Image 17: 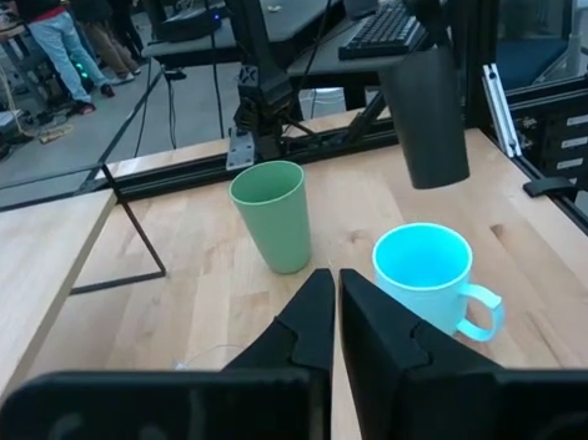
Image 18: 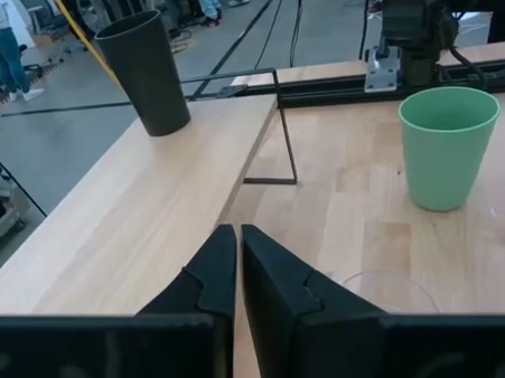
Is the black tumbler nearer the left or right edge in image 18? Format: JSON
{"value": "left"}
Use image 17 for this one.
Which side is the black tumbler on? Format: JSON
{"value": "right"}
